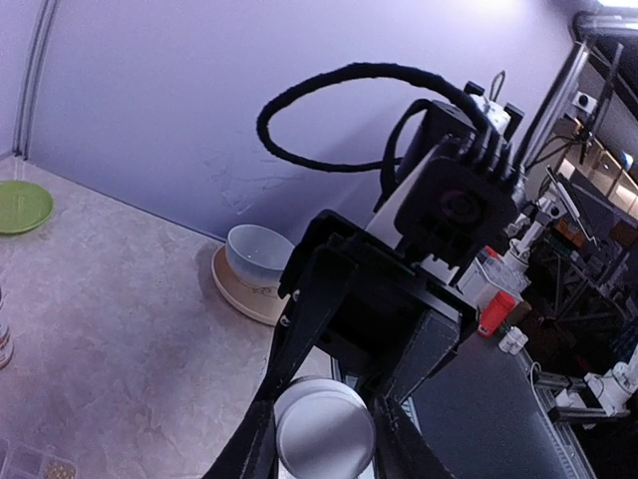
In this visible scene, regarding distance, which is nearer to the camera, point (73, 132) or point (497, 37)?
point (497, 37)

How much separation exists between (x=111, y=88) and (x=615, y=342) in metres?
3.27

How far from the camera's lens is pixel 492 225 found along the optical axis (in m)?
0.11

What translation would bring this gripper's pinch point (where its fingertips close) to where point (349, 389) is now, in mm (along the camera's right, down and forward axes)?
(7, -8, 1)

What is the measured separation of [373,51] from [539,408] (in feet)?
2.57

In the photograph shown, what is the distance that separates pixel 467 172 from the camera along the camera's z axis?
102 mm

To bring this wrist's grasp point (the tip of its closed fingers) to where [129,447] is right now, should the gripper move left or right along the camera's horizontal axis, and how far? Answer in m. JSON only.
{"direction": "left", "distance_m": 0.181}

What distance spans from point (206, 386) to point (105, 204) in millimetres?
394

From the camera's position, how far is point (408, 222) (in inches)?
5.28

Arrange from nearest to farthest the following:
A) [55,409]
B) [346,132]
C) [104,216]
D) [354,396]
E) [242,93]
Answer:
[354,396] → [55,409] → [104,216] → [242,93] → [346,132]

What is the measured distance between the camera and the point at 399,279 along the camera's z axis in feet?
0.52

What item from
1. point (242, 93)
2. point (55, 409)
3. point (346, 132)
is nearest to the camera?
point (55, 409)

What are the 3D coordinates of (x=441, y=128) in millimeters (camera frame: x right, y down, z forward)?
(73, -68, 198)

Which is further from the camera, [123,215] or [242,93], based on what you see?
[242,93]

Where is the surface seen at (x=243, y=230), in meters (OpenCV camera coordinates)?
(-0.122, -0.016, 0.556)

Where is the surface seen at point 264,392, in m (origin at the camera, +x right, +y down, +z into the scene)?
(-0.021, 0.057, 0.122)

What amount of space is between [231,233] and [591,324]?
3.48m

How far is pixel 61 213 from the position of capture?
472mm

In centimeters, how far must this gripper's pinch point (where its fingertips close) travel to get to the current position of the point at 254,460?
3.2

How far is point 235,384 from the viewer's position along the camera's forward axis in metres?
0.38

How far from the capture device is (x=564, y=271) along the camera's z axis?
3260 mm

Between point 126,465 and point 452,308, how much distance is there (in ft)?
1.00

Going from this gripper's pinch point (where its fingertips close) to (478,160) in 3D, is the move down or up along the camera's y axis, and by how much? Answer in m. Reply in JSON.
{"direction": "up", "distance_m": 0.075}

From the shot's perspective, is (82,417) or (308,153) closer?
(82,417)

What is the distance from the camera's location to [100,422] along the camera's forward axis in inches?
10.29

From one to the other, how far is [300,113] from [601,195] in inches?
168.82

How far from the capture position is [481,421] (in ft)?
1.62
